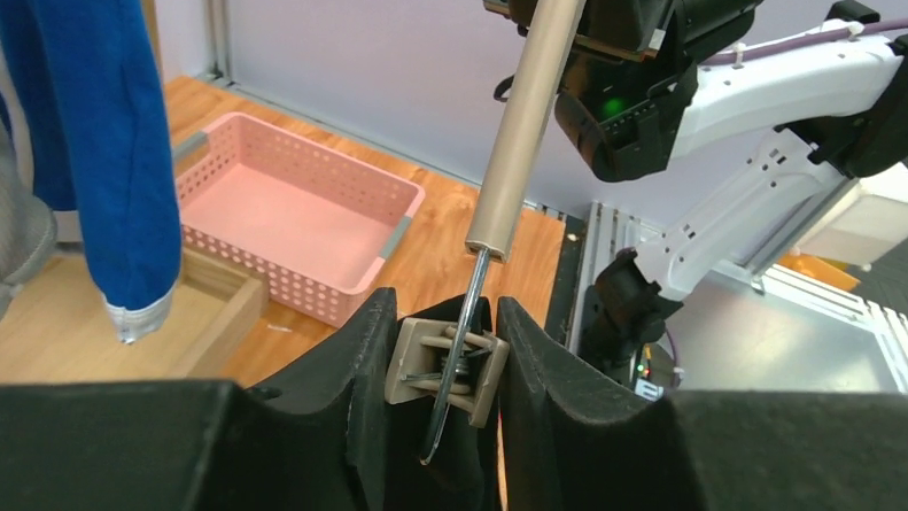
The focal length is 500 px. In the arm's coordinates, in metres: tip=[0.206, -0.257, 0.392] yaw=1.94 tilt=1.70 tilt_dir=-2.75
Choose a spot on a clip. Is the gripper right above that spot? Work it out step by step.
Clip: at (425, 335)
Going straight down, the gripper lands at: (454, 302)
Gap right in the image ≈ -0.009 m
Gap up in the image ≈ -0.023 m
Image right, in the arm's axes = (cos(yaw), sin(yaw)) = (cos(1.94), sin(1.94)) = (-0.361, 0.933)
Image up, in the arm's axes = (-sin(yaw), cos(yaw)) = (-0.933, -0.361)
Move = gap right × image right + gap up × image up = -0.009 × (-0.361, 0.933) + (-0.023) × (-0.933, -0.361) = (0.025, 0.000) m
Goal = tip + move = (0.206, -0.257) + (0.025, 0.000) = (0.231, -0.257) m
Distance to move = √(0.025² + 0.000²) = 0.025 m
Lined up (within 0.02 m)? 0.025 ≥ 0.02, so no
